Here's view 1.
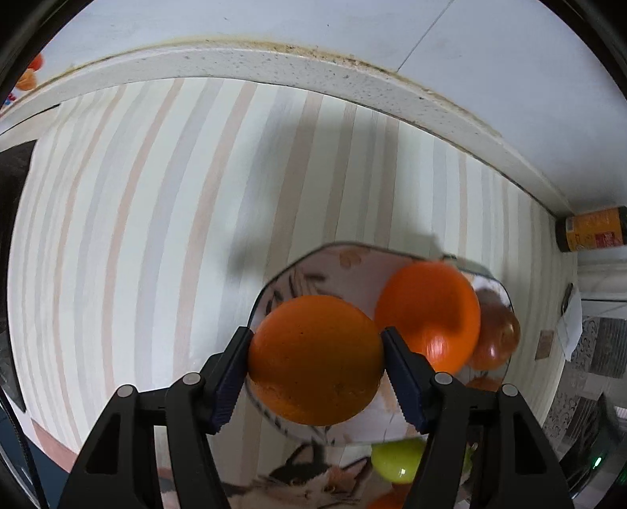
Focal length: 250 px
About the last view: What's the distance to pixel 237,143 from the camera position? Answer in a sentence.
That's 18.5 centimetres.
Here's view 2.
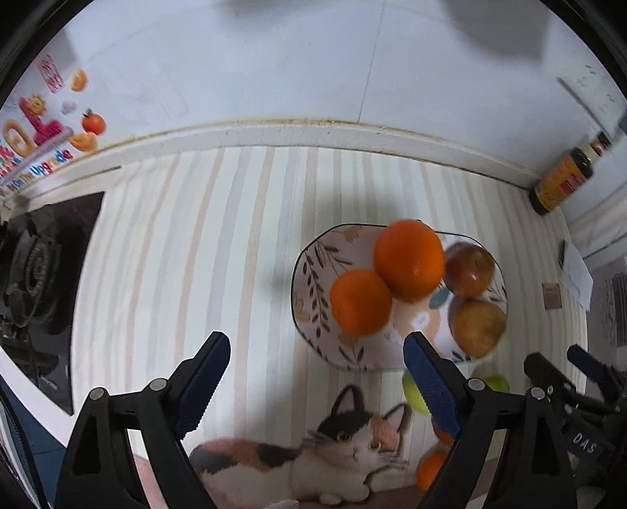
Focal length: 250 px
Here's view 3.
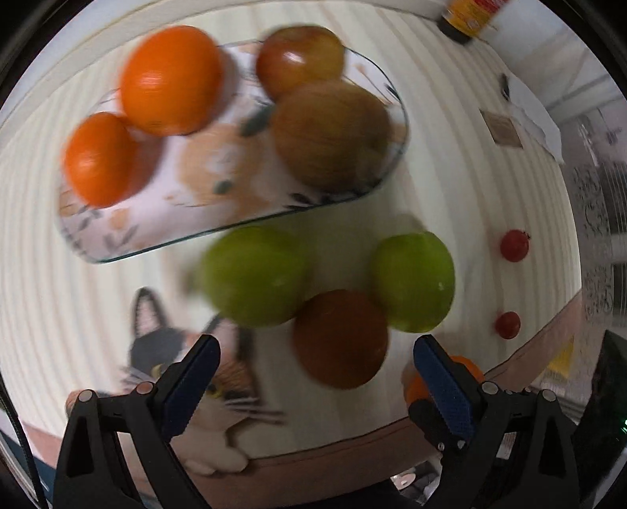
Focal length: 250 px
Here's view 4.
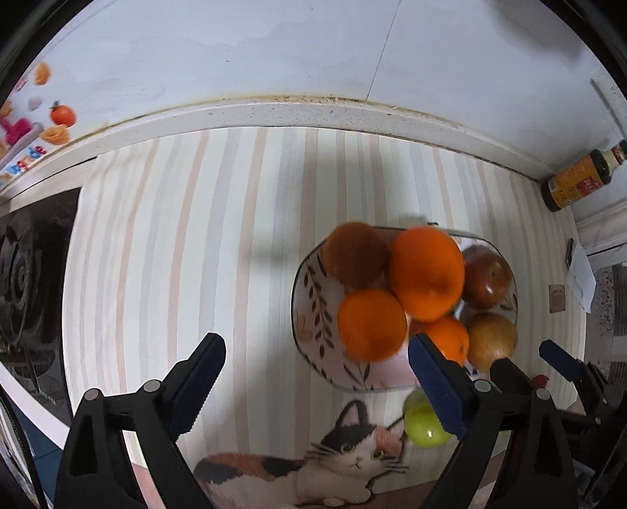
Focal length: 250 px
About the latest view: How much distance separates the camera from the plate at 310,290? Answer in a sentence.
The depth is 22.6 centimetres.
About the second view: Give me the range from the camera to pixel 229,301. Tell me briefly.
About 26.6 centimetres from the camera.
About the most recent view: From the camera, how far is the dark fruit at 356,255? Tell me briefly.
Around 19.1 centimetres.
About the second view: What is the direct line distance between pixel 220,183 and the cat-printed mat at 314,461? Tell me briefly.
Roughly 38.1 centimetres in a straight line.
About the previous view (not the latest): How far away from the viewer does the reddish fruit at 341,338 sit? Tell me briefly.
Depth: 10.8 centimetres.
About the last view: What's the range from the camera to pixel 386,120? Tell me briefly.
Depth: 27.3 centimetres.
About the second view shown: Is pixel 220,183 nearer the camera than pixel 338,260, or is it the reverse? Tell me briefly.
Should be pixel 338,260.
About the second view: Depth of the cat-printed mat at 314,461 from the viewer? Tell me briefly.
About 20.0 centimetres from the camera.
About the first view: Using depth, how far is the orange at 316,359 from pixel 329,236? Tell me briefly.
roughly 11.9 centimetres
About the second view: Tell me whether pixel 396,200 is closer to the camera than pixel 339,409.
no
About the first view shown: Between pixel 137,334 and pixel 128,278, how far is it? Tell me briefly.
Looks like 4.7 centimetres.
